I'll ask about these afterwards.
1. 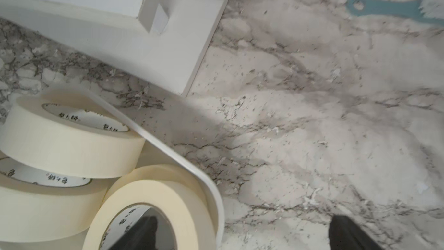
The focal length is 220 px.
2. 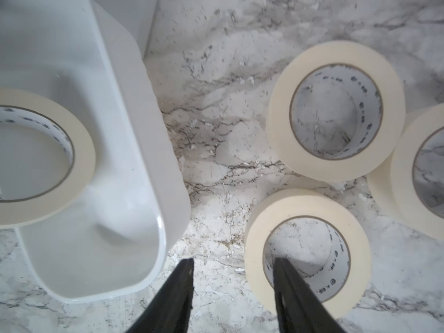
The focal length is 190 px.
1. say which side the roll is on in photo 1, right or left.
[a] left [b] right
[a]
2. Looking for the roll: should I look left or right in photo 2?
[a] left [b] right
[b]
